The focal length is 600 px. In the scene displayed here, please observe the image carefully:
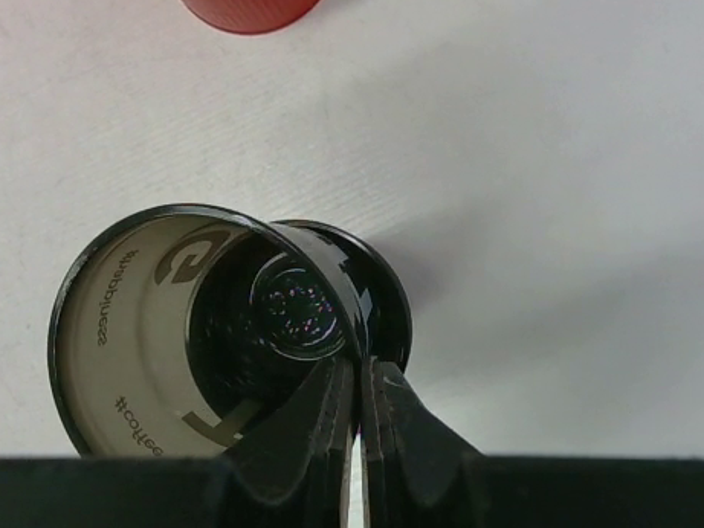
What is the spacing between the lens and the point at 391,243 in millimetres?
342

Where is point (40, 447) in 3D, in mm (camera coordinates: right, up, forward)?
(-194, -115, 374)

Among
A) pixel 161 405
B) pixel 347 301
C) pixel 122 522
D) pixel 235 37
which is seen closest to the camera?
pixel 122 522

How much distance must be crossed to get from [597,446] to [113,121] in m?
0.339

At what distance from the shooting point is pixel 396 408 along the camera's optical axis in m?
0.099

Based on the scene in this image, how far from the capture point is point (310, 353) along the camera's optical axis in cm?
24.6

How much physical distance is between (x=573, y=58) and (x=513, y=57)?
3.2 centimetres

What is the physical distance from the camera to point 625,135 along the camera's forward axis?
0.325 meters

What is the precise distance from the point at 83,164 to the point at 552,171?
0.911ft

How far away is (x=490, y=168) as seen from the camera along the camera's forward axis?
0.334m

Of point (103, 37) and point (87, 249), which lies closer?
point (87, 249)

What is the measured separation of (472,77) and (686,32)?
0.116 metres

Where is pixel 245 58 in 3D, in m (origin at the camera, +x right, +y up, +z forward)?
(-0.063, 0.121, 0.353)

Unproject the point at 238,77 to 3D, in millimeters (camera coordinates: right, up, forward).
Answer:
(-66, 110, 353)

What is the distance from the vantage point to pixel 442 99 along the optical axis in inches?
13.30

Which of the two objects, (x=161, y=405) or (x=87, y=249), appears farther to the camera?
(x=161, y=405)

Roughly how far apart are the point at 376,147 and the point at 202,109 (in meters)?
0.107

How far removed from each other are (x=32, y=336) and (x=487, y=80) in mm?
314

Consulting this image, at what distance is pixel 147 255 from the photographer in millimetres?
186

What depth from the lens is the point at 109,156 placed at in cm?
36.5

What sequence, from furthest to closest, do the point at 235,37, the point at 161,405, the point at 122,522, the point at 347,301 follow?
the point at 235,37, the point at 161,405, the point at 347,301, the point at 122,522

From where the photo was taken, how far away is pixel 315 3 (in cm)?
34.4
